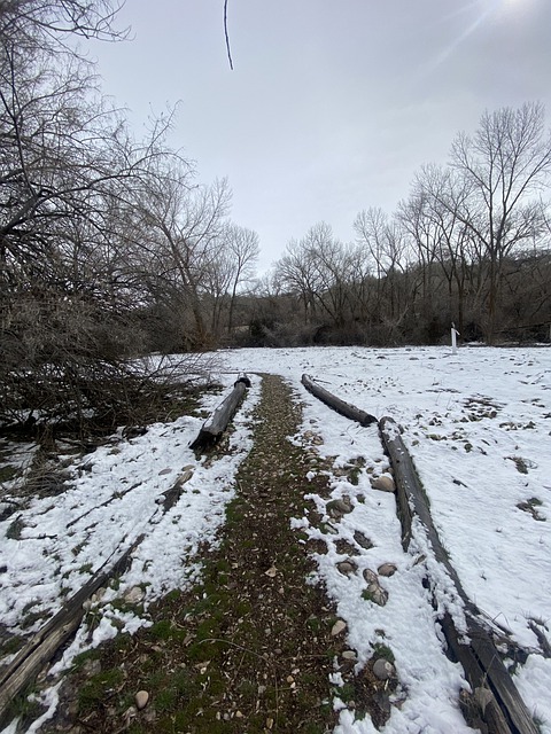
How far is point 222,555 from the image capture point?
283cm

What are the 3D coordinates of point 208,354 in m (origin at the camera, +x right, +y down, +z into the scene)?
(-2.04, -0.37, 10.03)

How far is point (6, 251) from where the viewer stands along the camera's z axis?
469cm

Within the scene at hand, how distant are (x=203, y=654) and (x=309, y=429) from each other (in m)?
3.87

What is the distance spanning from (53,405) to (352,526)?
16.3 ft

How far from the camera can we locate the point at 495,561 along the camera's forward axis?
2461 millimetres

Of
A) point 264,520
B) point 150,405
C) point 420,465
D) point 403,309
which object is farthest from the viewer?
point 403,309

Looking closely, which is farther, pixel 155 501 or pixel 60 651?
pixel 155 501

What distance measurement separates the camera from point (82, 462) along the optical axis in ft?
14.7

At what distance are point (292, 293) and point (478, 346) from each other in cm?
2473

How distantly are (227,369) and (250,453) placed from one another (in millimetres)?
7751

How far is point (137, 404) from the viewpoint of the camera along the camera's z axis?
642 centimetres

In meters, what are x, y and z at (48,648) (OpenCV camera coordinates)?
(-1.33, 1.66, 1.94)

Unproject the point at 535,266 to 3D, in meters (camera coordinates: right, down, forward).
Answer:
(20.83, -8.05, 26.41)

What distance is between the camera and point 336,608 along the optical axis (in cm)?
226

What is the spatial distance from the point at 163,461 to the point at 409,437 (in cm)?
353

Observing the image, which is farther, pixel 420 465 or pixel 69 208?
pixel 69 208

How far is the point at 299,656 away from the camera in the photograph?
196 cm

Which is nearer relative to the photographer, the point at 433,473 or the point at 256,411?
the point at 433,473

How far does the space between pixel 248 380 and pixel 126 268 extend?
505 centimetres

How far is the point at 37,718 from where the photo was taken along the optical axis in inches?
64.4

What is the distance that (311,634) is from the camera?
2.10m

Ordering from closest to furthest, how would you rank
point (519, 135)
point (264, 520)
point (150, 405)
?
point (264, 520) < point (150, 405) < point (519, 135)
